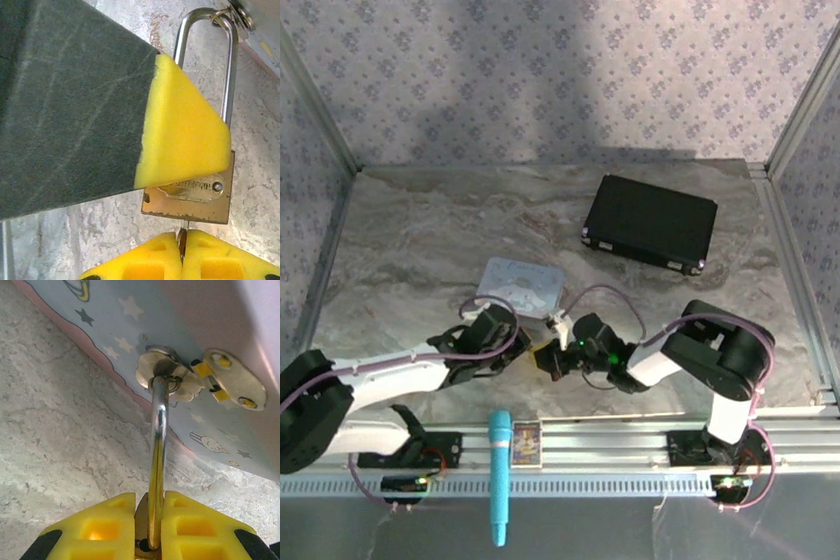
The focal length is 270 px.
Prompt: Find how much the padlock near (190, 197) is above or below the end effector axis, per the wrist camera. Use centimeters.
Response: up 1.8 cm

Prompt: What side-to-side motion aligns the claw with the padlock near (190, 197)? Use centimeters.
Response: right 0.2 cm

